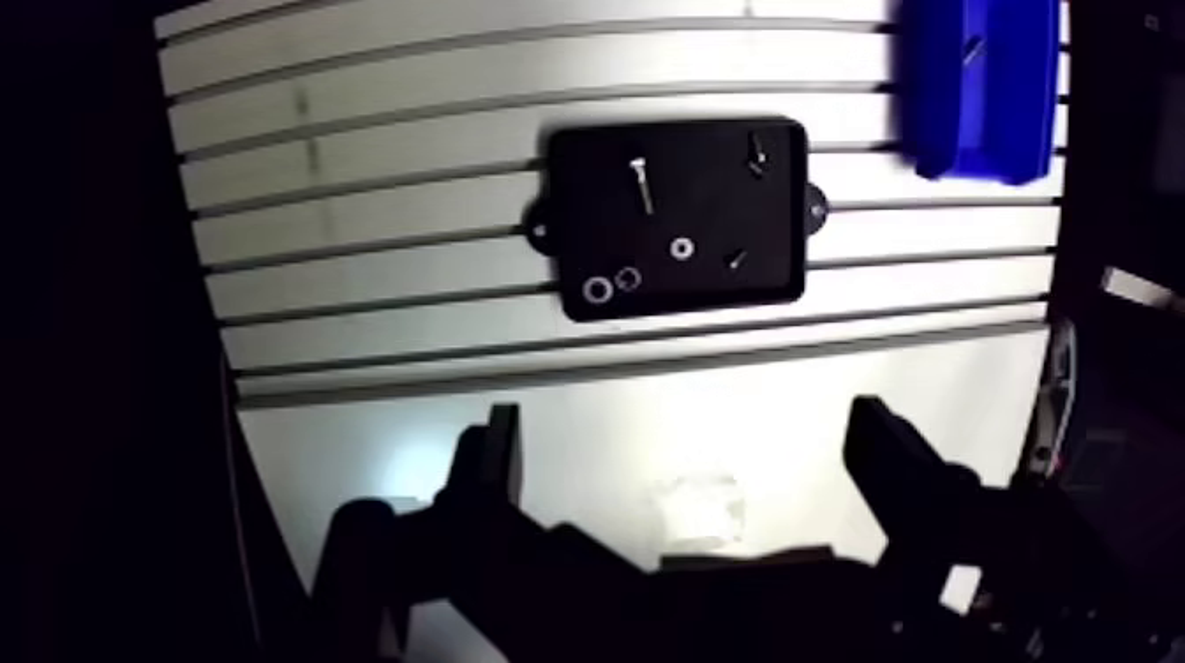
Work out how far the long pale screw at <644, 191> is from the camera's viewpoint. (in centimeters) 50
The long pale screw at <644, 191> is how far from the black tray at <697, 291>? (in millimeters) 96
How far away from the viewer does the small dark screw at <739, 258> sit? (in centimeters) 53
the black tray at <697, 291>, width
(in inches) 6
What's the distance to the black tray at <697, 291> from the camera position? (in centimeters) 54
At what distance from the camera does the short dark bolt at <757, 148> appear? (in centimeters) 49
